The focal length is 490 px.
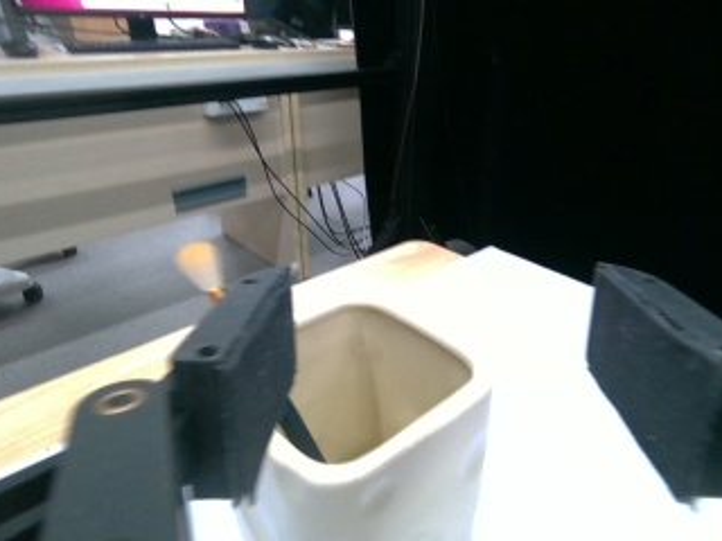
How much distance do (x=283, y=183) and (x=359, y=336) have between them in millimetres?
1333

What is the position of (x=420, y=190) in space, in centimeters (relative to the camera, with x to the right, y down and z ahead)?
(16.7, -22.2, 135.1)

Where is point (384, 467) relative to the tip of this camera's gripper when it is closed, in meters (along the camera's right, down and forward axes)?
(-0.011, 0.047, 0.021)

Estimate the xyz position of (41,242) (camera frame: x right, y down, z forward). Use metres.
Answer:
(-0.748, -0.066, 1.196)

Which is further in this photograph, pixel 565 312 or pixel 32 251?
pixel 32 251

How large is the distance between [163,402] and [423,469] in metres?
0.101

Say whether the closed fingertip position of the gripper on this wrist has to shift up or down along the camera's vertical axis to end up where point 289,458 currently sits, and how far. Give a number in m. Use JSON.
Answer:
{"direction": "down", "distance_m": 0.044}

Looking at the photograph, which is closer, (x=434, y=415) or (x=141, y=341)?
(x=434, y=415)

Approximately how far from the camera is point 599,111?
3.544ft

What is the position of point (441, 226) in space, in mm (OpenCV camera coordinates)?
(248, -135, 1493)

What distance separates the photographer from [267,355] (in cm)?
8.7

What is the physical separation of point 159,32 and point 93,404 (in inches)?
68.38

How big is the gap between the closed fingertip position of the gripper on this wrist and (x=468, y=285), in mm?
330

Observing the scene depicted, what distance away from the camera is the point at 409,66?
46.56 inches

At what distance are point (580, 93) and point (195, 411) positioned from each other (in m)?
1.242

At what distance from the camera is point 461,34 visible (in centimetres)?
127.9

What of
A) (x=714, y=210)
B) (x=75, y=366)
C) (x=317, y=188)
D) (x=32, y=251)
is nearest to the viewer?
(x=714, y=210)

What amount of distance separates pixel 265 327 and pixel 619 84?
3.875 feet

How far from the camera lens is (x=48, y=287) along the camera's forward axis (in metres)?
1.692

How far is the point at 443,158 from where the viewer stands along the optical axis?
54.73 inches

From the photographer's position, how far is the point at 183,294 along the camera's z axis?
64.51 inches

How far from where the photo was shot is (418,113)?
48.70 inches

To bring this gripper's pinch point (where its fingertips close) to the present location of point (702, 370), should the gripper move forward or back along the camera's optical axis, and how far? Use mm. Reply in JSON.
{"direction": "back", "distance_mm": 46}

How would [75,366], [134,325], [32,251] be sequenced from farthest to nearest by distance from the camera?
[134,325], [75,366], [32,251]

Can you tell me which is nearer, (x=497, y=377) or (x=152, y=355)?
(x=497, y=377)

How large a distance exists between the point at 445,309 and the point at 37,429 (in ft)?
0.959

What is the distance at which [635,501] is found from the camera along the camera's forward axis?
236mm
